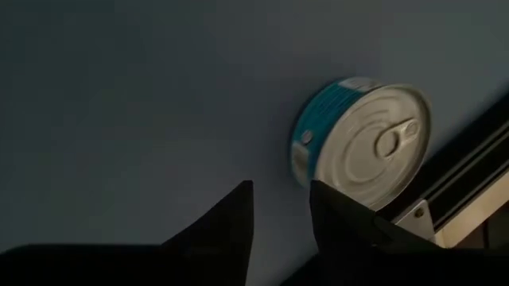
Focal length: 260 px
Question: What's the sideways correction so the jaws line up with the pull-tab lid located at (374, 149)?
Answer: 57 millimeters to the right

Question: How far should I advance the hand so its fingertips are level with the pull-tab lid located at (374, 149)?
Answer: 41 millimeters

